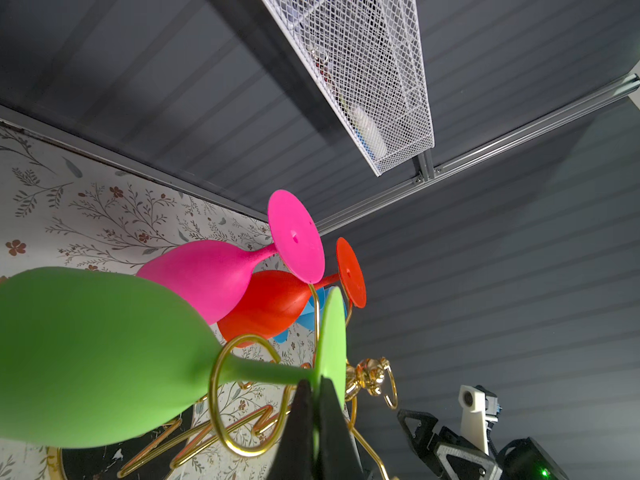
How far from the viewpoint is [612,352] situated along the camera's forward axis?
0.622 metres

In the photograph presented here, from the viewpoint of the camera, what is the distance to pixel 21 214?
11.95 inches

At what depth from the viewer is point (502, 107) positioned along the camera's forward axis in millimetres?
647

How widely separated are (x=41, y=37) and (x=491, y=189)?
94.3cm

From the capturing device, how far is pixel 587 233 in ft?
2.212

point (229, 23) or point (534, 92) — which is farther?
point (534, 92)

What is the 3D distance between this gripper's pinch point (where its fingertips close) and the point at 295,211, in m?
0.157

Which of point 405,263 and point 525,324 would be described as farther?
point 405,263

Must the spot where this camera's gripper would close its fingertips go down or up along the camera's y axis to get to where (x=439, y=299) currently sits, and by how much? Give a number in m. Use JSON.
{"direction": "down", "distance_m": 0.112}

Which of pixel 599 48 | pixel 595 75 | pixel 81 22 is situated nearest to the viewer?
pixel 81 22

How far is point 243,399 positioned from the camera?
0.487 meters

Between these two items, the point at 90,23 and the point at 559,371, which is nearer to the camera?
the point at 90,23

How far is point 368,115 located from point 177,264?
33.6 centimetres

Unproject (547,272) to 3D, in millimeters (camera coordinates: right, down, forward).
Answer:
(576, 77, 697)

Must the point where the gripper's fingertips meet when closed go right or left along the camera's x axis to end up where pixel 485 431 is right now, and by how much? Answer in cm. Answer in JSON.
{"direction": "right", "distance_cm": 25.7}

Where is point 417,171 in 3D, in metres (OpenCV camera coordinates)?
(0.298, -0.196, 0.838)

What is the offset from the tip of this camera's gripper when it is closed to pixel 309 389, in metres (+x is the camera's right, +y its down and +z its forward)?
(0.000, -0.007, -0.008)

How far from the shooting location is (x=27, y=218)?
306 mm

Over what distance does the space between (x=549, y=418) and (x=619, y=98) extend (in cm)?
75.2

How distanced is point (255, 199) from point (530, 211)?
0.738m

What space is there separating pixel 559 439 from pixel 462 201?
58.4 cm

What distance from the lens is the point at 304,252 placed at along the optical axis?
22.1cm

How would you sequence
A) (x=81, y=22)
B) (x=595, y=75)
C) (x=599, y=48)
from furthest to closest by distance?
(x=595, y=75) > (x=599, y=48) > (x=81, y=22)

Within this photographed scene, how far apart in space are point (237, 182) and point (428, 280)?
0.602 meters

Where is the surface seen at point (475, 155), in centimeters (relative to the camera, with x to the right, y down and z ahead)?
(45.4, -23.1, 79.6)

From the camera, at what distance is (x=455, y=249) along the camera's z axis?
798mm

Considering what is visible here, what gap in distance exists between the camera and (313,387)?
0.087 metres
